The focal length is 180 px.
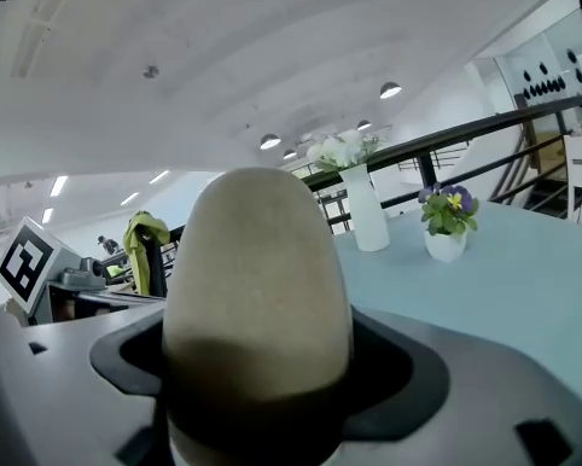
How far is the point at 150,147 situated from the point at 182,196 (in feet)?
9.072

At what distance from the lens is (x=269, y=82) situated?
3.121m

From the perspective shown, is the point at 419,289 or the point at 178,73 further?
the point at 178,73

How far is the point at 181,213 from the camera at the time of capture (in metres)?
4.790

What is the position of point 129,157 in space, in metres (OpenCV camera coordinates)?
(-2.463, -1.137, 2.014)

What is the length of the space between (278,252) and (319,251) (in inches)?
0.86

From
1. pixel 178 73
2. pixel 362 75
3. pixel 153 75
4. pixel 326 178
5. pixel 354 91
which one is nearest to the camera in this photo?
pixel 326 178

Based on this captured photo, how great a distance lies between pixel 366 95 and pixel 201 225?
568.0 centimetres

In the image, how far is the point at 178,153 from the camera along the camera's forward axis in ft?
9.726

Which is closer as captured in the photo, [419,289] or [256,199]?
[256,199]

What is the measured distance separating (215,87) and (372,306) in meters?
3.987

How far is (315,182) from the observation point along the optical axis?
2.602ft

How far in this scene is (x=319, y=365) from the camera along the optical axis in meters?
0.078

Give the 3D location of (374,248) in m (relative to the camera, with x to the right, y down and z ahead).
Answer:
(0.233, 0.044, 0.495)

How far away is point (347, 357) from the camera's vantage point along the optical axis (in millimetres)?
85

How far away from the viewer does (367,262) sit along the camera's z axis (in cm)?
46.0

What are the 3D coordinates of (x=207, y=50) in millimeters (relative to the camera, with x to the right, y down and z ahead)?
(-1122, -2630, 1696)

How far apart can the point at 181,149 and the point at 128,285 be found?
117.47 inches

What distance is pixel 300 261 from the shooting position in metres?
0.088

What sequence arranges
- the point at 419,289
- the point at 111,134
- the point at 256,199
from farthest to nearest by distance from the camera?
the point at 111,134 → the point at 419,289 → the point at 256,199

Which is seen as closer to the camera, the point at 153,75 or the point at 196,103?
the point at 153,75

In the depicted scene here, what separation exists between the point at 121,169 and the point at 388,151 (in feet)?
10.593

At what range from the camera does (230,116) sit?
3.574 meters
